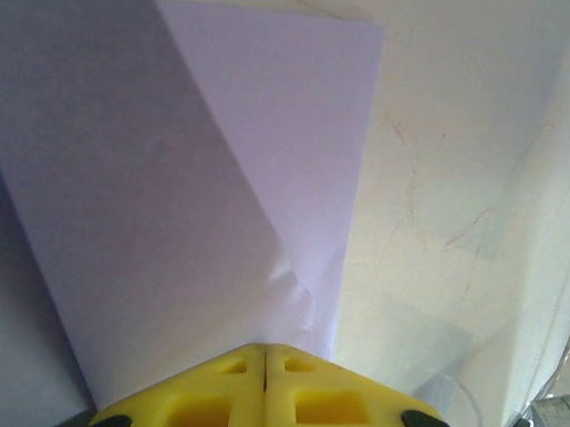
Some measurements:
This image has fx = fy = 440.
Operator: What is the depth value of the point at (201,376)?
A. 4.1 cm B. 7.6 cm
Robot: B
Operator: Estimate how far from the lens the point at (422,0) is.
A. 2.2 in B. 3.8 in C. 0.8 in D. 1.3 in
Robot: B
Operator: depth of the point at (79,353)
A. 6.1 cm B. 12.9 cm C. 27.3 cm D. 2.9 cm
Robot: A
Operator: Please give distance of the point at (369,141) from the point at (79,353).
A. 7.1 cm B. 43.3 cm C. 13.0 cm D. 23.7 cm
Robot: A
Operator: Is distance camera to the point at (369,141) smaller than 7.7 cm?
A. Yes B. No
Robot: B
